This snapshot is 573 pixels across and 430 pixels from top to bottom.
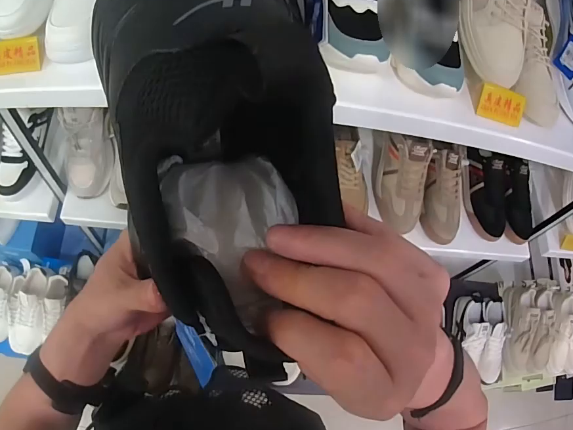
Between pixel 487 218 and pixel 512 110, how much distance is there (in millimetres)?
431

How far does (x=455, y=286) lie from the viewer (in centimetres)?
114.7

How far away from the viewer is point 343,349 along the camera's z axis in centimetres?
13.4

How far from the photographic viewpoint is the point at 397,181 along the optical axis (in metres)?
0.788

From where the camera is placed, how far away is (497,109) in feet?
1.496

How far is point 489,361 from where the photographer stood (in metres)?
0.983

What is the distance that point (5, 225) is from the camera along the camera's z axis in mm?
921

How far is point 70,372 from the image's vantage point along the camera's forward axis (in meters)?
0.279

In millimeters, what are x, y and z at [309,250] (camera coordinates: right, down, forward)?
(9, 13, 153)

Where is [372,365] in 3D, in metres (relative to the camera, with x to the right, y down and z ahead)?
(0.033, 0.054, 0.138)

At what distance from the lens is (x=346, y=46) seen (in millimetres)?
408

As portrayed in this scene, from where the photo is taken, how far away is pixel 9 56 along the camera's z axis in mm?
367

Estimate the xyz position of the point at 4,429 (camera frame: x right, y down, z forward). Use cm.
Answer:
(-24.6, 19.8, 26.0)
